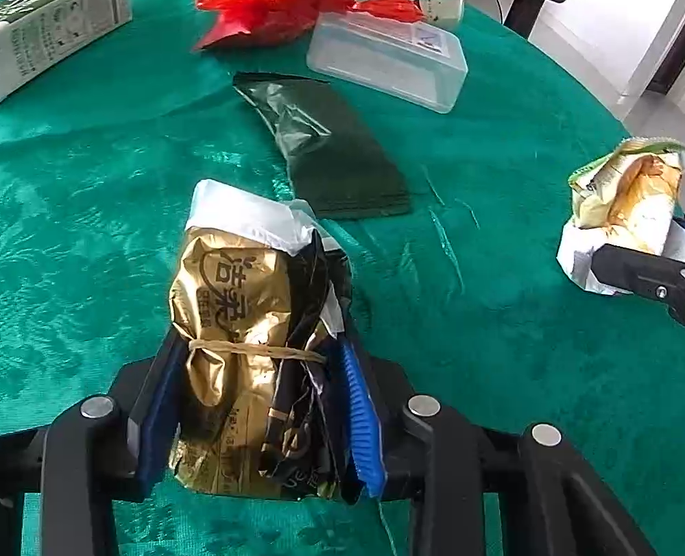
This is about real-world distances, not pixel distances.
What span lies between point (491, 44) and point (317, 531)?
15.16 inches

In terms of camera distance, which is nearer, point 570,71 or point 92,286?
point 92,286

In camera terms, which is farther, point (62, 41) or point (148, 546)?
point (62, 41)

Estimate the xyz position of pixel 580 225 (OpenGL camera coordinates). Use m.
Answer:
(0.116, 0.021, -0.179)

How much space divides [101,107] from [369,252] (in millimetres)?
139

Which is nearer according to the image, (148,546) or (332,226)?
(148,546)

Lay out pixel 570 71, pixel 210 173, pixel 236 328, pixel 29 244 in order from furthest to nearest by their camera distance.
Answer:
pixel 570 71 → pixel 210 173 → pixel 29 244 → pixel 236 328

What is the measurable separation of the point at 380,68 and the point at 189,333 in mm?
182

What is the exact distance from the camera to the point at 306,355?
3.80 inches

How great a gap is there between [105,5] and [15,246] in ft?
0.526

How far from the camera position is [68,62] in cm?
17.0

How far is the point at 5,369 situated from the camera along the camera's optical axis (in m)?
0.096

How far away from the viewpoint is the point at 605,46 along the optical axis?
69.96 inches

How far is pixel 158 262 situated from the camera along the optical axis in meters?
0.132

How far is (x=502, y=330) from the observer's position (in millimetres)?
159

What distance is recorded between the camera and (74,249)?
12.3 cm

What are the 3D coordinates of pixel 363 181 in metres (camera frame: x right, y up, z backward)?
(0.009, 0.039, -0.169)

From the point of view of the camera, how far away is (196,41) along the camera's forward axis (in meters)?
0.205

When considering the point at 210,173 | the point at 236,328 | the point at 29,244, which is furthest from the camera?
the point at 210,173

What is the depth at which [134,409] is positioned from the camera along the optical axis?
0.073m

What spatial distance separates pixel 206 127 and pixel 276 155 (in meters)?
0.035

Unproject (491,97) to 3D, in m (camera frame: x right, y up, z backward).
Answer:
(0.110, 0.121, -0.263)

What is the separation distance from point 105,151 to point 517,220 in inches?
7.63
